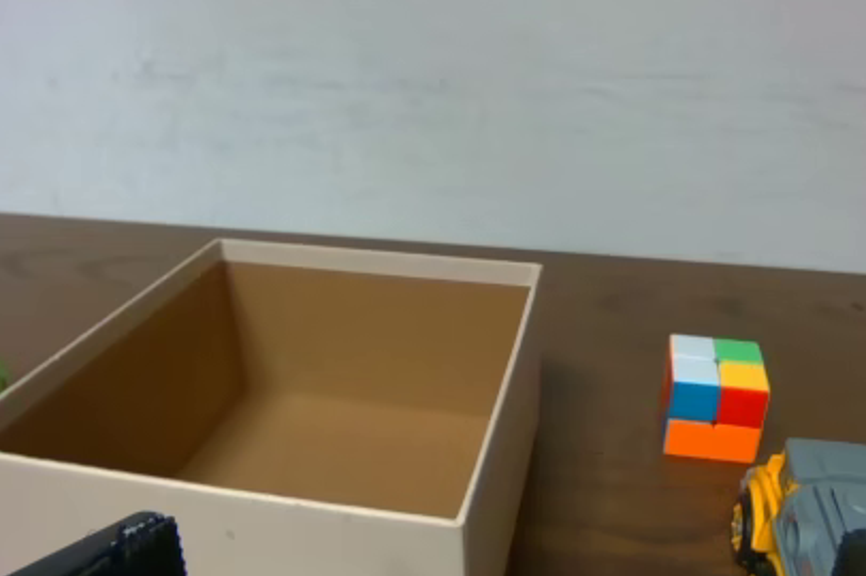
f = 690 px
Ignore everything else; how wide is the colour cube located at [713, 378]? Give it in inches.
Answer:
~2.0 inches
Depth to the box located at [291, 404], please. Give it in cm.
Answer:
~42.1 centimetres
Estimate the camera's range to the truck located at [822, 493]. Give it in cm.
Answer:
~25.9 centimetres
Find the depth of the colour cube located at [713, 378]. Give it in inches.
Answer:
~14.1 inches
